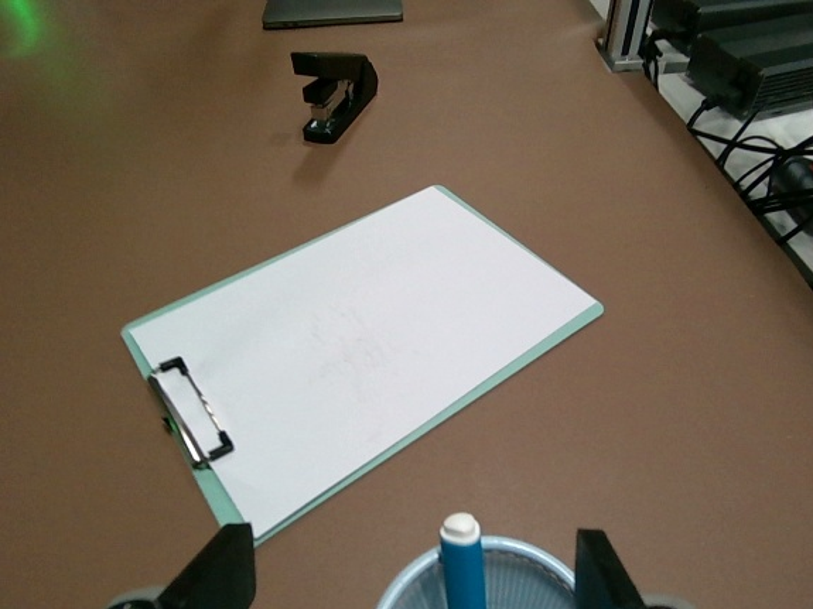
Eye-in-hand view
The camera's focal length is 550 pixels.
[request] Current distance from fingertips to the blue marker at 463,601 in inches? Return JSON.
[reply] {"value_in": 2}
